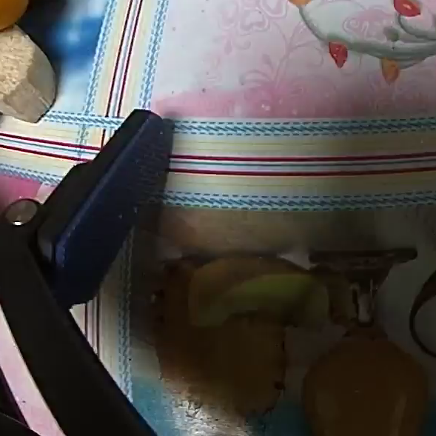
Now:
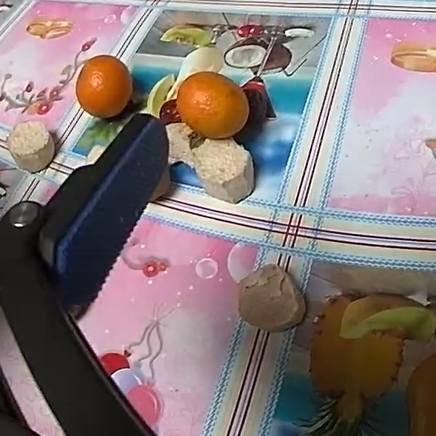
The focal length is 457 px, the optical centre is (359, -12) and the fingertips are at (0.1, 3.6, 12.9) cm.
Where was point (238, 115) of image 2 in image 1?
out of view
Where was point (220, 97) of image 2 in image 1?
out of view
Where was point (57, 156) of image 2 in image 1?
out of view
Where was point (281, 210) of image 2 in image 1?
[90, 126]
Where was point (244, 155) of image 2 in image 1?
[29, 49]
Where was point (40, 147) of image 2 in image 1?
out of view
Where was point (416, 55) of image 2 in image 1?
out of view
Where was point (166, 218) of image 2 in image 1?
out of view
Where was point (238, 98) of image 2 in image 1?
out of view
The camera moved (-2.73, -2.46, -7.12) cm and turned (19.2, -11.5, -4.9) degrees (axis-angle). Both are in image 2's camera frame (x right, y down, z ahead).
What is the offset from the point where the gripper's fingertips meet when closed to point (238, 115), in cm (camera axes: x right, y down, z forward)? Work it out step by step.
Match in image 1: out of view, so can't triangulate
Estimated depth: about 18.7 cm
Right of the camera: about -5.2 cm
Down from the camera: about 5.5 cm
From the fingertips = (right, down, depth) - fingertips = (-5.2, 5.5, 18.7) - (0.1, 3.6, 12.9) = (-5.3, 1.9, 5.8) cm
Between the fingers? no
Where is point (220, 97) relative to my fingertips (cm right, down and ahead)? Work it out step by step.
Match in image 1: out of view, so can't triangulate
Estimated depth: about 18.4 cm
Right of the camera: about -5.9 cm
Down from the camera: about 4.6 cm
From the fingertips = (right, down, depth) - fingertips = (-5.9, 4.6, 18.4) - (0.1, 3.6, 12.9) = (-6.0, 1.0, 5.5) cm
Between the fingers? no
